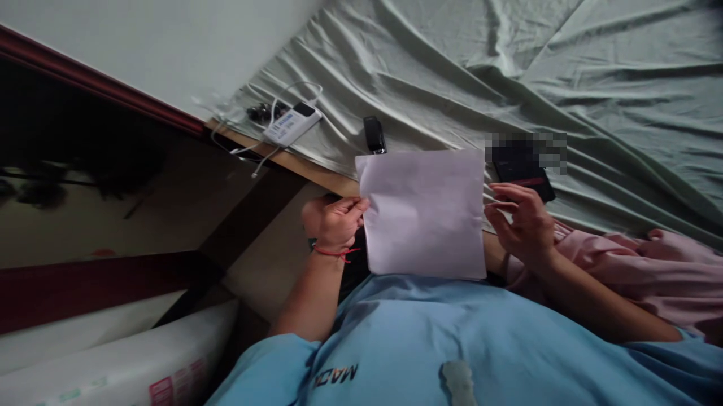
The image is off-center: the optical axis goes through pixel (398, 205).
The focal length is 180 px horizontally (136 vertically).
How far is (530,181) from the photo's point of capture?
330 mm

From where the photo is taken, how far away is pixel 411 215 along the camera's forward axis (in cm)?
32.0

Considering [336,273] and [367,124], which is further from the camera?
[367,124]

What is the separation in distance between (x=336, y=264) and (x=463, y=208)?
250mm

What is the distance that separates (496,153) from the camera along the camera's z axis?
1.163 ft

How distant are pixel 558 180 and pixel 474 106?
26.6cm

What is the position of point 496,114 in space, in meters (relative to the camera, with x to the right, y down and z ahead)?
(0.206, -0.255, 0.373)

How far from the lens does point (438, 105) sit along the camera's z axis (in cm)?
39.9

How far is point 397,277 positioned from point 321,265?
0.142m

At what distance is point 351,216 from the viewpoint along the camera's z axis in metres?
0.274

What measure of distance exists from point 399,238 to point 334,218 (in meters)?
0.127

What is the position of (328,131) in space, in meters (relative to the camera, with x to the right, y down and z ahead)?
(-0.172, -0.239, 0.431)

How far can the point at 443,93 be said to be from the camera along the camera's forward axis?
0.404 meters

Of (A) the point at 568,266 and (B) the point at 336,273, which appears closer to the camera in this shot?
(A) the point at 568,266

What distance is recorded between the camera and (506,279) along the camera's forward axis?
0.308 meters

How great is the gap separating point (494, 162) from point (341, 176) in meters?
0.327

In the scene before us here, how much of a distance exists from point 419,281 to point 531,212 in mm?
225

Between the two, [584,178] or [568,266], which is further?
[584,178]

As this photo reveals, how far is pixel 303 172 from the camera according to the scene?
0.431 metres

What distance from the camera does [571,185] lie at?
1.062 feet

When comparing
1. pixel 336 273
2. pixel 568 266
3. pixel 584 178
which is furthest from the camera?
pixel 584 178

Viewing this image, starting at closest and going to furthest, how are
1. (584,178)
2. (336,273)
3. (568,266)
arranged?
1. (568,266)
2. (336,273)
3. (584,178)

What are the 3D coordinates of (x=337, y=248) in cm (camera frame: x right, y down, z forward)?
(-9.5, 8.6, 27.1)
